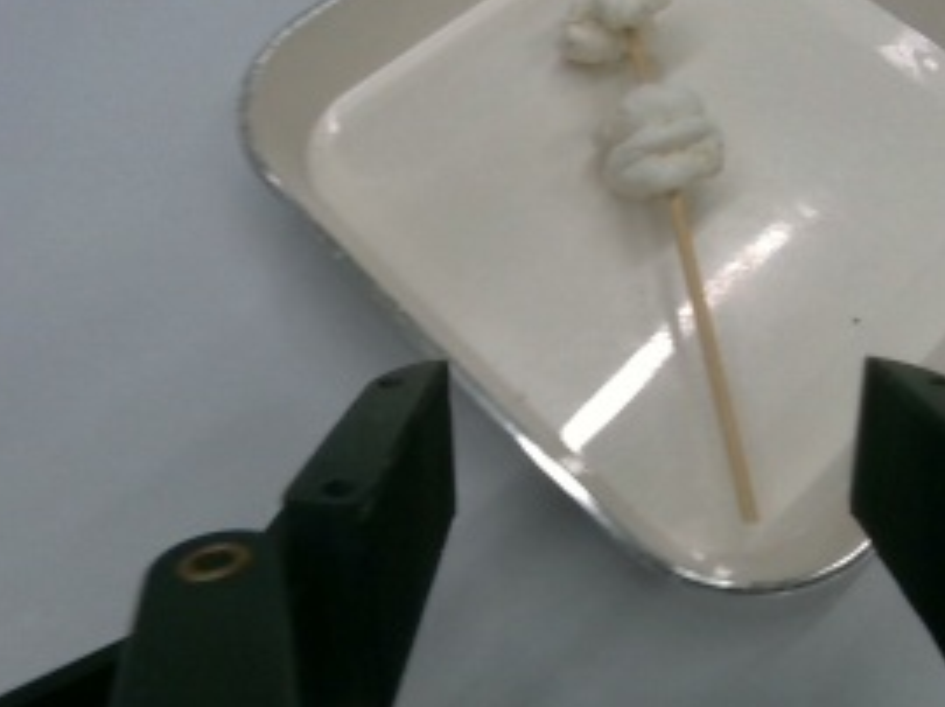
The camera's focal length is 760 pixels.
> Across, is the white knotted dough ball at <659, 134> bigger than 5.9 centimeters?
no
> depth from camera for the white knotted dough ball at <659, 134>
roughly 15.8 centimeters
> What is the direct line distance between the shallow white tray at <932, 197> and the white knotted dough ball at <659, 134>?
roughly 6.2 centimeters
